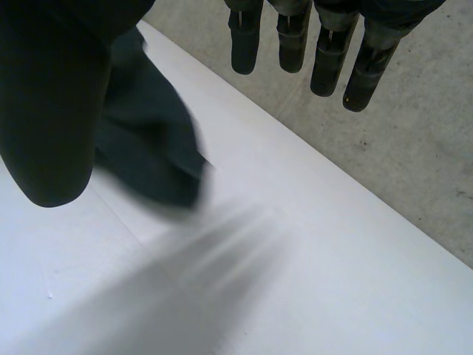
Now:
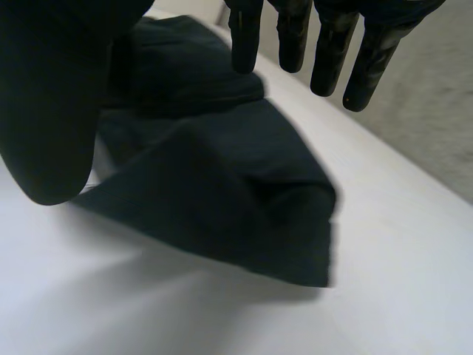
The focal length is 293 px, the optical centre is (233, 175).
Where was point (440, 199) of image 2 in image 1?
[339, 185]
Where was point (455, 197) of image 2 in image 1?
[354, 182]
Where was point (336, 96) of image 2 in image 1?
[253, 91]
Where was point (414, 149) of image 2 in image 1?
[321, 140]
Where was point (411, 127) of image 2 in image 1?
[317, 120]
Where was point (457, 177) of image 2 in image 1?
[355, 165]
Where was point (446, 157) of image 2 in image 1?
[347, 147]
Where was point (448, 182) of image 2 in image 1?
[349, 169]
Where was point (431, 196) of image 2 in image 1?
[331, 183]
